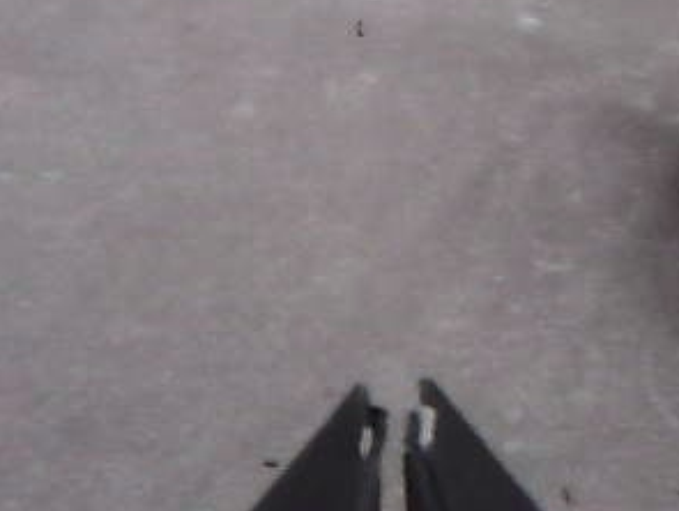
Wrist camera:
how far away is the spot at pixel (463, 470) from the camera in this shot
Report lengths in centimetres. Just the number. 10.4
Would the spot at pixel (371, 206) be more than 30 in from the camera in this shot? no
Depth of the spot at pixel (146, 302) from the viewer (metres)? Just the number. 0.316
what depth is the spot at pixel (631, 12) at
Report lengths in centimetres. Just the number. 47.4
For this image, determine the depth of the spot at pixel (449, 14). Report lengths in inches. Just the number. 18.6
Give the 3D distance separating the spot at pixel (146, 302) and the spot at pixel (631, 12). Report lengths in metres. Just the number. 0.280
